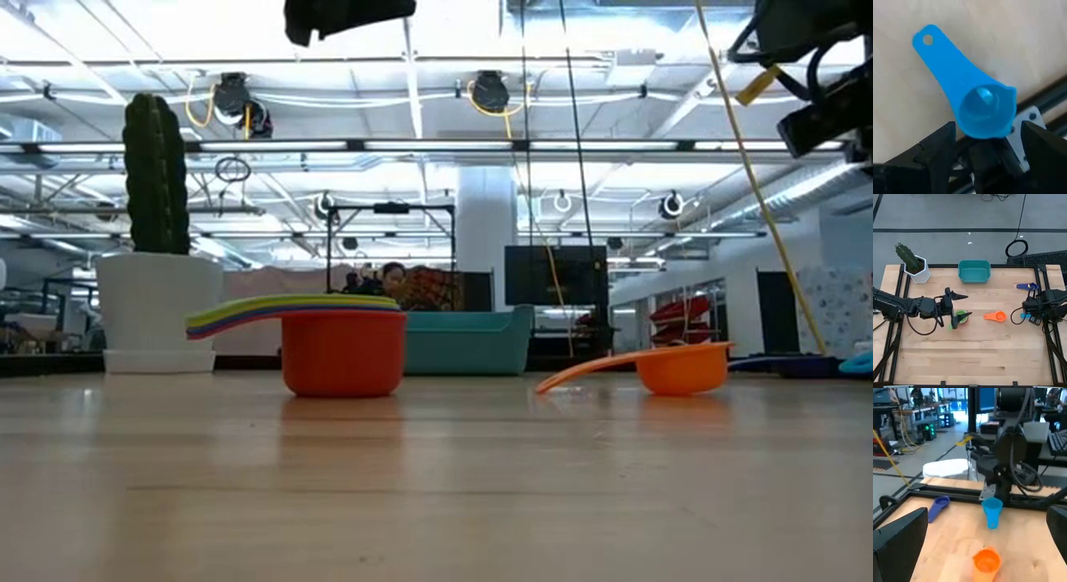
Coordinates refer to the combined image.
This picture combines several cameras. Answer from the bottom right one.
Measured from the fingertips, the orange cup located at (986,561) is 32.5 cm away.
